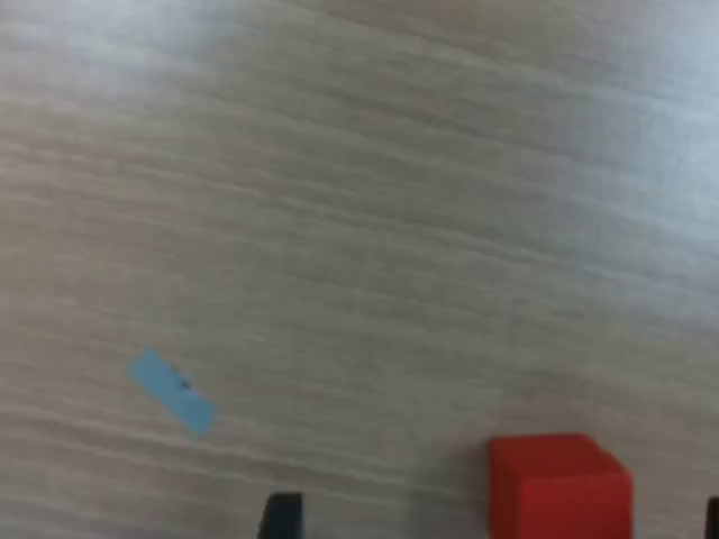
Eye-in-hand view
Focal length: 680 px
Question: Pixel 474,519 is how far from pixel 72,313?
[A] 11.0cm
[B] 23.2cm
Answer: A

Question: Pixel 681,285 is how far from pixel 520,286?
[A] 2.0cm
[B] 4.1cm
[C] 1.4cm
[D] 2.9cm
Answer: B

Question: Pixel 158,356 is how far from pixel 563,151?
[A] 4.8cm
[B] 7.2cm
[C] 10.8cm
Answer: C

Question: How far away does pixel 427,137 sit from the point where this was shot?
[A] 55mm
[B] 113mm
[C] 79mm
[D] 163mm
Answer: D

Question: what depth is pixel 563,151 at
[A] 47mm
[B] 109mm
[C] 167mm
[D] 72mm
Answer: C

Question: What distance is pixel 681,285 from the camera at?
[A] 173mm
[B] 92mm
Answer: A

